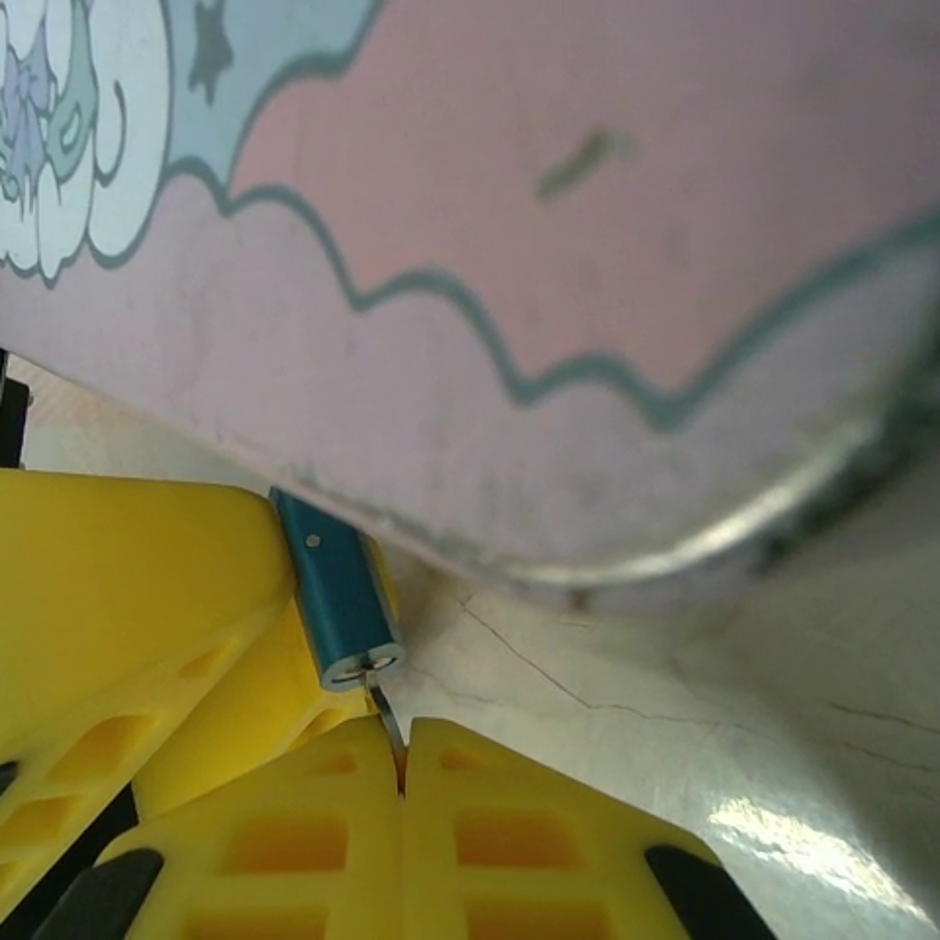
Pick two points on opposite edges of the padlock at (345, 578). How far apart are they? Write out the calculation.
Actual size ~ 1.0 cm
Edges: (297, 593), (376, 570)
Size in pixels = sqrt((376 - 297)**2 + (593 - 570)**2) = 82 px
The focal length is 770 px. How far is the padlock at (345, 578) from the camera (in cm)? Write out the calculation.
Depth = focal length * actual size / size in pixels = 770 * 1.0 / 82 = 9.4 cm
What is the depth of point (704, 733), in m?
0.10
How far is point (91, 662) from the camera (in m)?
0.08
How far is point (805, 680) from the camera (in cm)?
9.0
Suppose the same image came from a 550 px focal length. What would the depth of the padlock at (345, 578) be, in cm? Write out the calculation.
Depth = focal length * actual size / size in pixels = 550 * 1.0 / 82 = 6.7 cm
